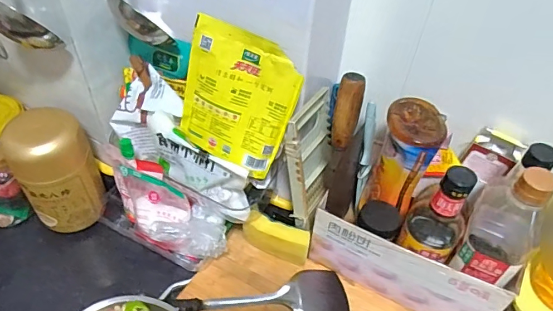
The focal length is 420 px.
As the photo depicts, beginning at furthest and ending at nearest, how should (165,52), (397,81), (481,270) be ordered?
(397,81) > (165,52) > (481,270)

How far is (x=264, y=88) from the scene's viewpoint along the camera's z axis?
1.676 feet

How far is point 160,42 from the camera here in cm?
56.1

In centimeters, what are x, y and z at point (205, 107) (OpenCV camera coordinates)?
(-9.1, -6.0, 53.7)

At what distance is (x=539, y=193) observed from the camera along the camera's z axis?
1.447 ft

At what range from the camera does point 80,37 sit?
1.771ft

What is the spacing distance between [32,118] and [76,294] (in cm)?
26.3

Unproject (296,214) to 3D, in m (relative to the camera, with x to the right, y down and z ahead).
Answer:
(0.027, 0.085, 0.607)

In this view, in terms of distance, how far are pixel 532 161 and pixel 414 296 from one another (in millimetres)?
217

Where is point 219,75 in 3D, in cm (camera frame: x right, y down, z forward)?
(-7.0, -9.6, 51.1)

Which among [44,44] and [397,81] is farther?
[397,81]

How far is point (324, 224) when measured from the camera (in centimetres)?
56.6

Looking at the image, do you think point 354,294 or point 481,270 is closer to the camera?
point 481,270

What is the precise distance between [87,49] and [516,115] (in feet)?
1.988

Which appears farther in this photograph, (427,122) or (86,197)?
(86,197)

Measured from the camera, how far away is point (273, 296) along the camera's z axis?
564 mm

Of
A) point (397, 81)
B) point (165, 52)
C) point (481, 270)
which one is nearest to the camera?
point (481, 270)

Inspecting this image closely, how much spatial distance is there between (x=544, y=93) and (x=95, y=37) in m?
0.622

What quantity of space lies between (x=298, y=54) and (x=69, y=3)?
0.939 ft

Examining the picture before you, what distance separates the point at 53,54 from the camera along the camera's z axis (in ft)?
1.947

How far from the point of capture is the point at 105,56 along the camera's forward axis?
595 mm

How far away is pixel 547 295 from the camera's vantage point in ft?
1.775

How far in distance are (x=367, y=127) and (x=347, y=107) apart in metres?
0.125
